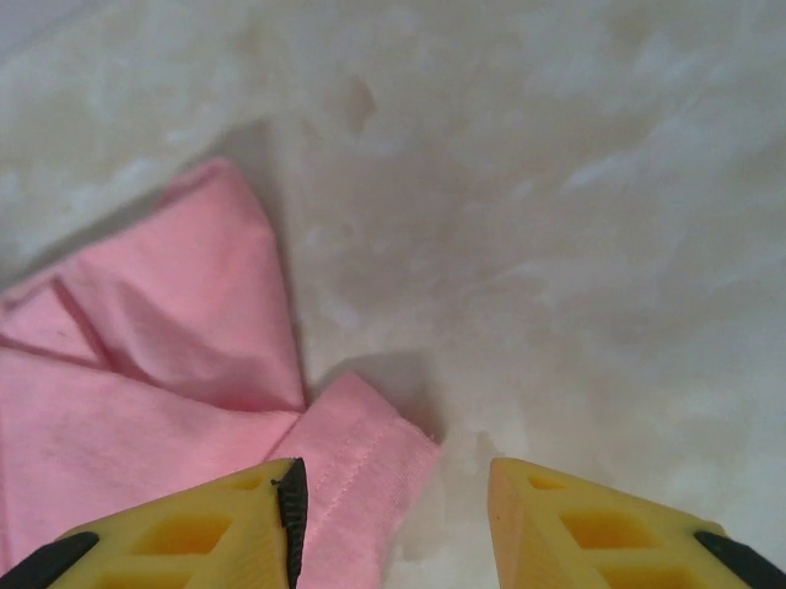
The pink cloth at column 151, row 385 lies roughly 9cm from the fingertips.
